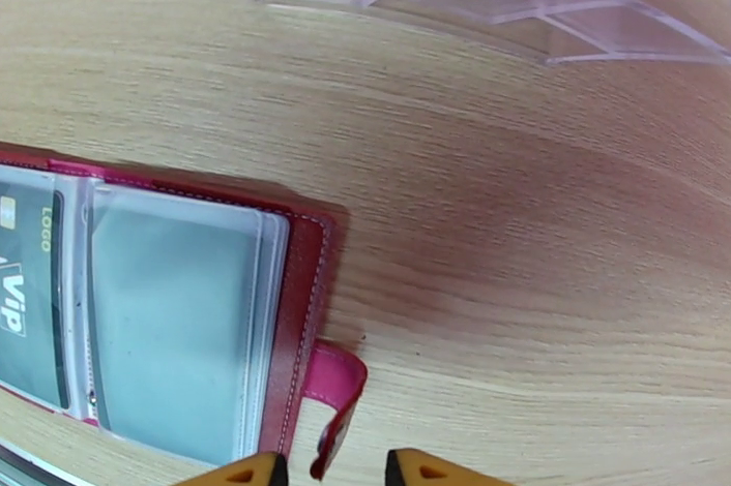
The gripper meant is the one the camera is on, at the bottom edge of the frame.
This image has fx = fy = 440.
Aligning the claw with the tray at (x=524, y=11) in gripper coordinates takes 5.7 cm right and 10.1 cm up.
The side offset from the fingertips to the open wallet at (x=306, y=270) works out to 1.0 cm left.
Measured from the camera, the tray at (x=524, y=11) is 10.9 cm away.
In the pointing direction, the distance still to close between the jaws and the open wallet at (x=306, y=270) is 5.3 cm.
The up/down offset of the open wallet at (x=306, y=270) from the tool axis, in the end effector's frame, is 2.2 cm up.
